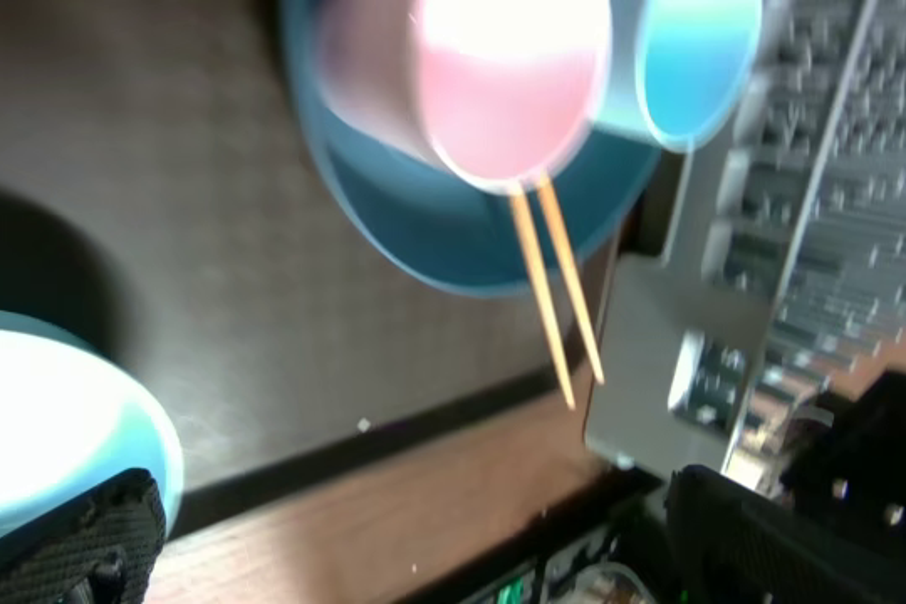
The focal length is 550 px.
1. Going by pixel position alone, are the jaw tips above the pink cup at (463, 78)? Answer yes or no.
No.
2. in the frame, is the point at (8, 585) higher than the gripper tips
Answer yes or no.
No.
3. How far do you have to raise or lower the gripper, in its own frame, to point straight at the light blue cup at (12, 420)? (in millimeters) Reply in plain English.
The gripper's vertical error to the light blue cup at (12, 420), expressed in its own frame, is 44 mm down.
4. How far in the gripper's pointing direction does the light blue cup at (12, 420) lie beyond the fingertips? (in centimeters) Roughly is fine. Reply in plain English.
The along-axis distance from the fingertips to the light blue cup at (12, 420) works out to 8 cm.
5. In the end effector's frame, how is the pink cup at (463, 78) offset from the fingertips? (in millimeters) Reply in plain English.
Measured from the fingertips in gripper coordinates, the pink cup at (463, 78) lies 21 mm right, 58 mm up and 156 mm forward.
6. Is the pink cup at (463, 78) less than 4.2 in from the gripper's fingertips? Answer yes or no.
No
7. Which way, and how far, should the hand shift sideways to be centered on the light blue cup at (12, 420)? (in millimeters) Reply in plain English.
Relative to the jaws, the side-to-side position of the light blue cup at (12, 420) is 134 mm left.
